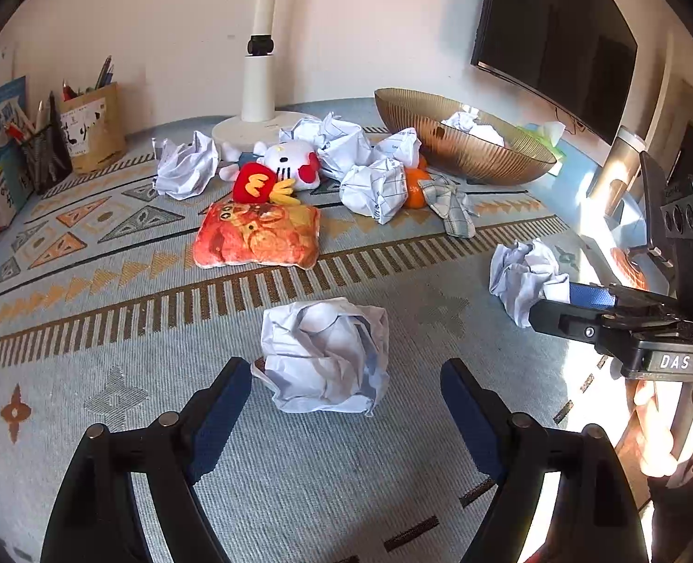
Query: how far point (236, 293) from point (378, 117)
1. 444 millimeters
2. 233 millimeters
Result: 1
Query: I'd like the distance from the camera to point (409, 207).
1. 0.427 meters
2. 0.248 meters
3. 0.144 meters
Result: 2
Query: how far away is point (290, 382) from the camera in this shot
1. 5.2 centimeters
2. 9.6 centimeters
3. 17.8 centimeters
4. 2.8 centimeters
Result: 2
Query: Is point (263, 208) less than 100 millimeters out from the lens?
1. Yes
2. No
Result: 2
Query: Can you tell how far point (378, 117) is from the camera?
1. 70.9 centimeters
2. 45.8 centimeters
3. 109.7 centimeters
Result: 2
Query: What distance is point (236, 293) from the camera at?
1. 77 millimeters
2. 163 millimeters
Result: 2
